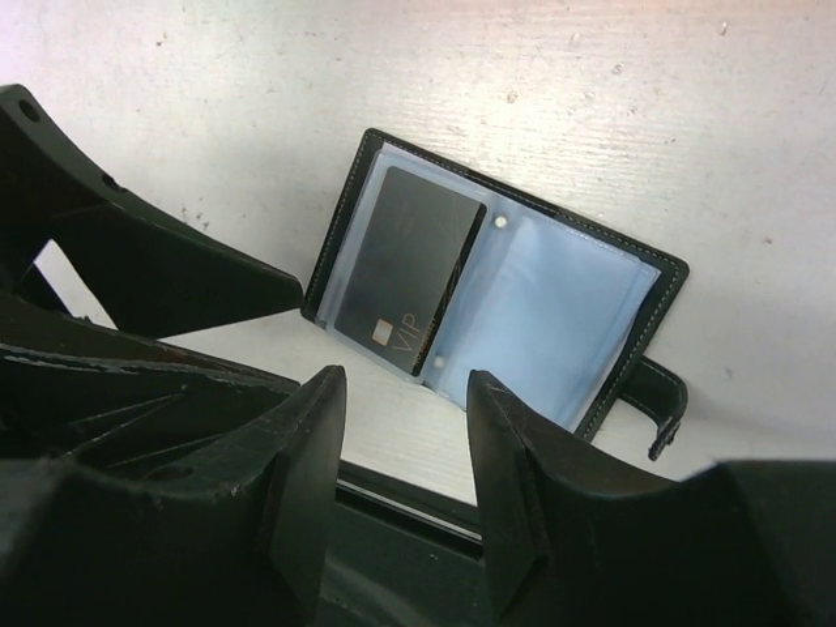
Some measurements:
[request] Is the grey credit card too wide to fit between gripper fingers that open to 3 centimetres? (yes/no)
[reply] yes
[request] What 3D move in camera directions (left/right, up/down, forward/back) takes the grey credit card located at (419, 235) to the position of the card holder located at (451, 274)? Report lengths in cm. Round it.
[reply] right 1 centimetre, down 2 centimetres and back 0 centimetres
